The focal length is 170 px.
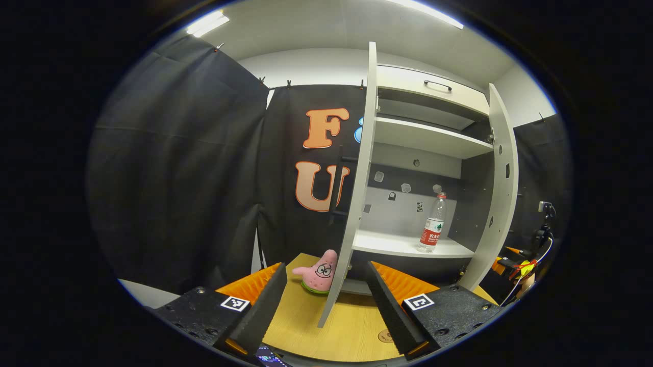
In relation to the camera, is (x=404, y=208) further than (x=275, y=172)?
No

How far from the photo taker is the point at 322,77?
1.12 meters

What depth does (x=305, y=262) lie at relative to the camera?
34.79 inches

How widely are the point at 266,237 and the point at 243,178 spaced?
49.8cm

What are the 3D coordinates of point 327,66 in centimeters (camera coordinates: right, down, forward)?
(1.8, -123.9, 111.3)

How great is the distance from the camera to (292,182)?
1065 mm

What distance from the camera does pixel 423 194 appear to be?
2.251 ft

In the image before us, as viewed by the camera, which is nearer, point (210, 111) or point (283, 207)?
point (210, 111)

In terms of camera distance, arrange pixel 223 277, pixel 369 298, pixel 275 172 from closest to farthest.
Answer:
1. pixel 369 298
2. pixel 223 277
3. pixel 275 172

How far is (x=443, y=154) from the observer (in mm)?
665

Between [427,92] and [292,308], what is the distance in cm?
107.2

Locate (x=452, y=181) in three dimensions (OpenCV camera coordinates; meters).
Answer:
(0.643, -0.023, 0.645)

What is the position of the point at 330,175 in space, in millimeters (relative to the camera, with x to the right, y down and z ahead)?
(34, -74, 995)

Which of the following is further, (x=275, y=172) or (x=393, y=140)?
(x=275, y=172)

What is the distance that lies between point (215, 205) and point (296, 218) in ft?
1.74

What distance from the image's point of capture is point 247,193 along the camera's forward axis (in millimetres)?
943

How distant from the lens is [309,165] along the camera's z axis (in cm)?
103.2

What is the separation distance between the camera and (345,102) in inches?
40.35

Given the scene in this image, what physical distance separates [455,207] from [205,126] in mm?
1335

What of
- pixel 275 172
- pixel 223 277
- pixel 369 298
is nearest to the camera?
pixel 369 298

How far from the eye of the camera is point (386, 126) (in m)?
0.53

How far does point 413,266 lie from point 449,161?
0.62 meters

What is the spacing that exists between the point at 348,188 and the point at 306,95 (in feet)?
2.97
